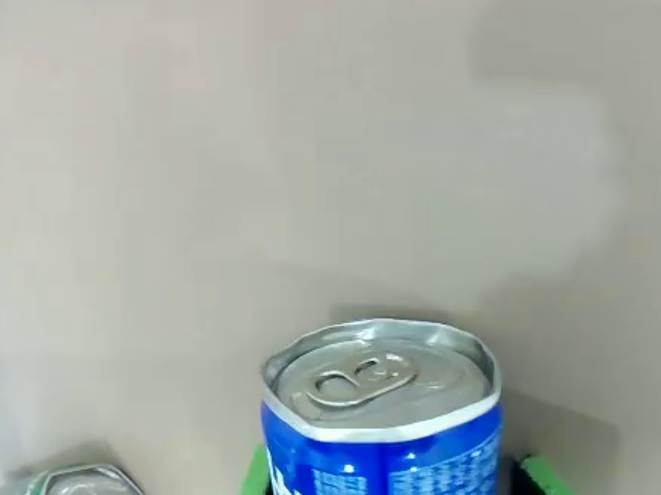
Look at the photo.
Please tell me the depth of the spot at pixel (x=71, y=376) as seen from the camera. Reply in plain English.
The distance between the lens and the spot at pixel (x=71, y=376) is 20.3cm.

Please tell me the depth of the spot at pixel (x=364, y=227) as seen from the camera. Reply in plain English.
The distance between the lens and the spot at pixel (x=364, y=227) is 13.6cm.

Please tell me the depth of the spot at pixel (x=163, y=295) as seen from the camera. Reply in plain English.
The distance between the lens and the spot at pixel (x=163, y=295) is 16.9cm.

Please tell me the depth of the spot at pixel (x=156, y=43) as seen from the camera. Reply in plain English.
The distance between the lens and the spot at pixel (x=156, y=43) is 14.5cm.

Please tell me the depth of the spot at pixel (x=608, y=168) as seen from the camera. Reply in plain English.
The distance between the lens and the spot at pixel (x=608, y=168) is 10.9cm.

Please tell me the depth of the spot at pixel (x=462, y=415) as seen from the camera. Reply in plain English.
The distance between the lens and the spot at pixel (x=462, y=415) is 9.2cm.

